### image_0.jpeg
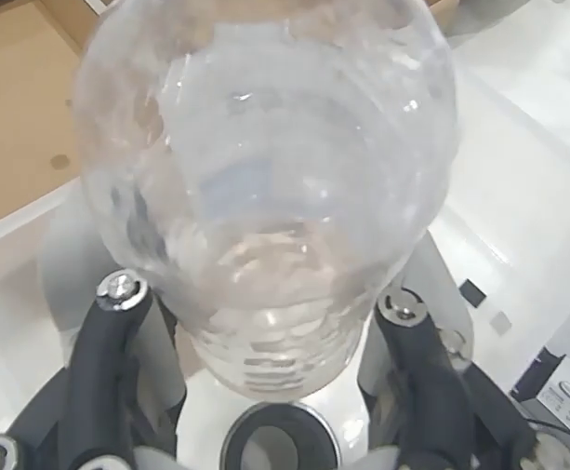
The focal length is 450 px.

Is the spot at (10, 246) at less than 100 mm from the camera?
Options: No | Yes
No
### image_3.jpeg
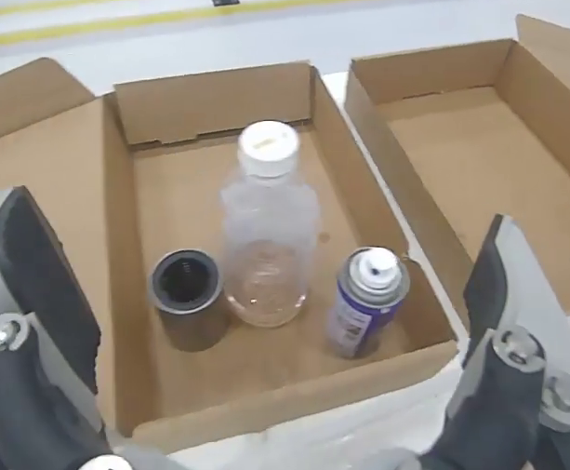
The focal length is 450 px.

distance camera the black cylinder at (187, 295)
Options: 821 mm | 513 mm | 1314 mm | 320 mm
320 mm
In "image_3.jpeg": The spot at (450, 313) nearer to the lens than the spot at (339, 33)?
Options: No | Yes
Yes
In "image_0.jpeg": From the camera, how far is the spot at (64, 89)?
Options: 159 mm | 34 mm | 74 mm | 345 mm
345 mm
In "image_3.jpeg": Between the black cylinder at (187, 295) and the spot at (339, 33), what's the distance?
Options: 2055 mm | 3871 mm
2055 mm
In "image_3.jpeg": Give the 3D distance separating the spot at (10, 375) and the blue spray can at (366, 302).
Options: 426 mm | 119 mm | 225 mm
225 mm
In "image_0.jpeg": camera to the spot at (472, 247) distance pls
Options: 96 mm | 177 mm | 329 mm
329 mm
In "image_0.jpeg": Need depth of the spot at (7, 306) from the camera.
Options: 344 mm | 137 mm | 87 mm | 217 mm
217 mm
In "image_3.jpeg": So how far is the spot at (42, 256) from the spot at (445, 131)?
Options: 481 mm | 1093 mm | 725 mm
481 mm
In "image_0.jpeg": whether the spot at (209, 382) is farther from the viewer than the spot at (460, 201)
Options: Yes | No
No
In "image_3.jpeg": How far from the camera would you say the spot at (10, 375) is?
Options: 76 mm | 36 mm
76 mm
